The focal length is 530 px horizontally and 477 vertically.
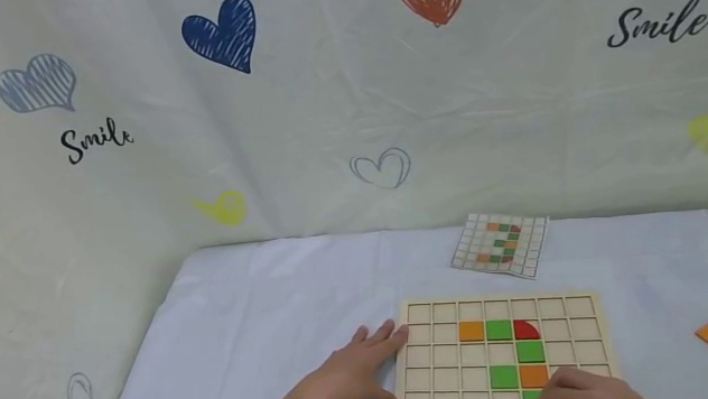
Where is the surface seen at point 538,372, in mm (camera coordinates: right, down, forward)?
(186, 194, 521)

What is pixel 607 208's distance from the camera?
2.190ft

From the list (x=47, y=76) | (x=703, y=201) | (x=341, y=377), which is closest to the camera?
(x=341, y=377)

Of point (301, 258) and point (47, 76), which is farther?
point (301, 258)

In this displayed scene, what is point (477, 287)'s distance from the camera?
2.029 ft

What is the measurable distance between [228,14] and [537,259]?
45.6 centimetres

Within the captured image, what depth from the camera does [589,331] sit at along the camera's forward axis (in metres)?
0.543

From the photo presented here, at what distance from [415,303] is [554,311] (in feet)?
0.512

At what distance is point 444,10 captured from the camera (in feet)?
1.712

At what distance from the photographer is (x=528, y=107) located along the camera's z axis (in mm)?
594

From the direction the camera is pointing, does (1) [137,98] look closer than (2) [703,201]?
Yes

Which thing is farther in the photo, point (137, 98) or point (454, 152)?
point (454, 152)

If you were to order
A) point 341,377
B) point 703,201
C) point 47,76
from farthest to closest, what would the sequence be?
point 703,201 > point 47,76 > point 341,377

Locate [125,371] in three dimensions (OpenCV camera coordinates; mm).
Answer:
(-288, 242, 660)

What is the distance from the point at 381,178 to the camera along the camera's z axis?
2.267 feet

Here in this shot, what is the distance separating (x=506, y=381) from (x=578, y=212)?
0.275 metres

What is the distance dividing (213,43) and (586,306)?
50.5 centimetres

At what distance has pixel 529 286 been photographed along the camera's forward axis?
0.600 metres

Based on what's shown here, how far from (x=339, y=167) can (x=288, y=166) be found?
66 millimetres

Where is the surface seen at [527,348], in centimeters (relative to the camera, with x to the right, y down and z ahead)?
(18.3, 17.4, 54.5)

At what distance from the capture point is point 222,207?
2.307 feet

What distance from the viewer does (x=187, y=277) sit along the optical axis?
751 mm

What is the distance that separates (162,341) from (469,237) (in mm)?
424
